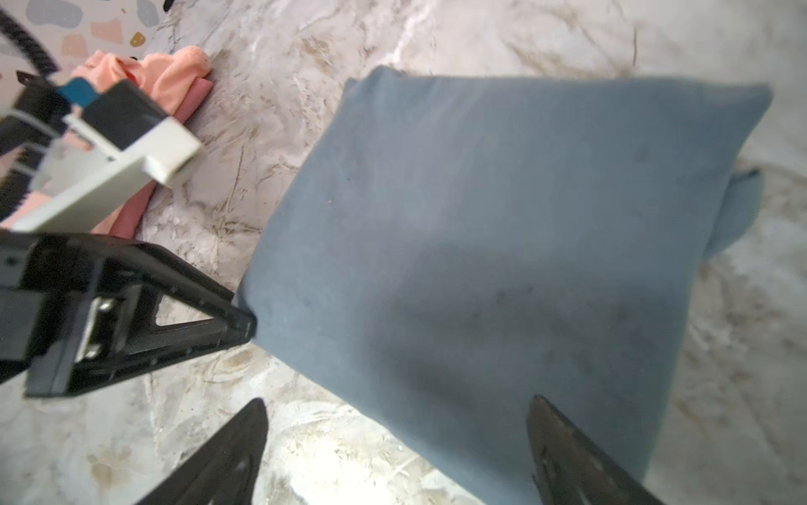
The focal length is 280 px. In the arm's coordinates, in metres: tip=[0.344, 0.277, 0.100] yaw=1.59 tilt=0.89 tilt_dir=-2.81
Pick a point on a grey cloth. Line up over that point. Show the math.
Grey cloth: at (491, 234)
Spot straight below the gripper: (430, 397)
Error right in the image ≈ 0.038 m
Error up in the image ≈ 0.072 m
Image right, in the arm's axes = (cos(yaw), sin(yaw)) = (cos(1.59), sin(1.59)) = (-0.019, 1.000)
Image up, in the arm's axes = (-sin(yaw), cos(yaw)) = (-1.000, -0.019)
Move = error right × image right + error up × image up = 0.038 × (-0.019, 1.000) + 0.072 × (-1.000, -0.019) = (-0.073, 0.037) m
New position = tip + move = (0.344, 0.277) + (-0.073, 0.037) = (0.271, 0.314) m
Length of the move = √((-0.073)² + 0.037²) = 0.082 m
Lined up before the move (within 0.02 m)? 0.082 ≥ 0.02, so no
